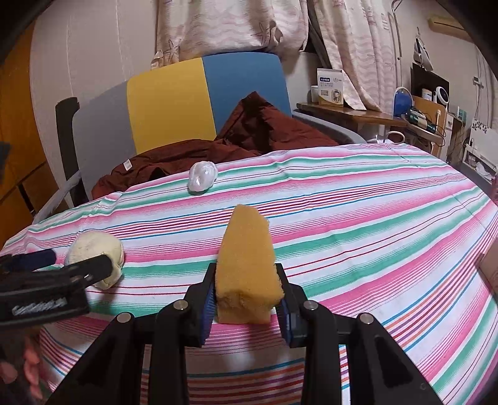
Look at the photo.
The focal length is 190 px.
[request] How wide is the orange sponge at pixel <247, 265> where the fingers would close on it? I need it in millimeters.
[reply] 31 mm
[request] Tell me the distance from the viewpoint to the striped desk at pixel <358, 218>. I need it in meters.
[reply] 0.193 m
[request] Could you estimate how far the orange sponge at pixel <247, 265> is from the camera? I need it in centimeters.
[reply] 9.6 cm
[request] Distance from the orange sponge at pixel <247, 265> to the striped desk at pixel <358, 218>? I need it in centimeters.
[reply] 16.4 cm
